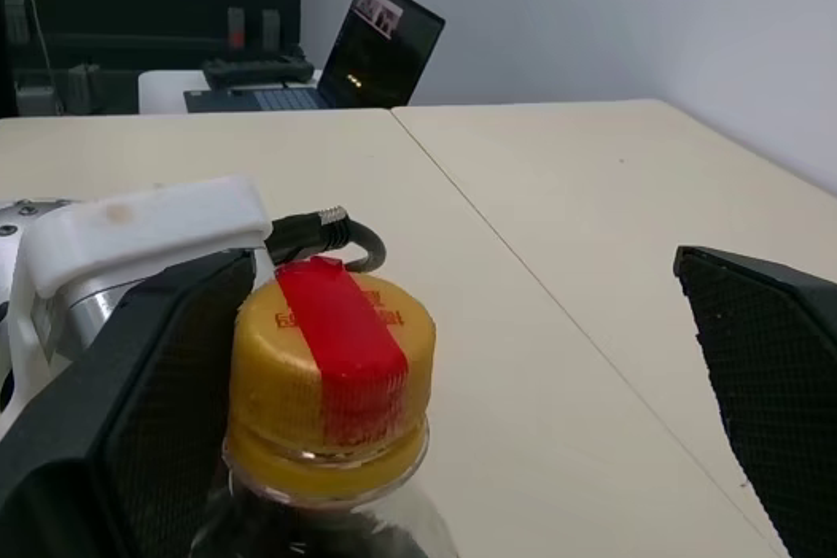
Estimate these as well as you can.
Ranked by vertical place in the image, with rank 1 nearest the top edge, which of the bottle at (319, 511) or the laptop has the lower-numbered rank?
the laptop

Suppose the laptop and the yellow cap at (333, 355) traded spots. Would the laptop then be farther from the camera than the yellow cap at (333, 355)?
no

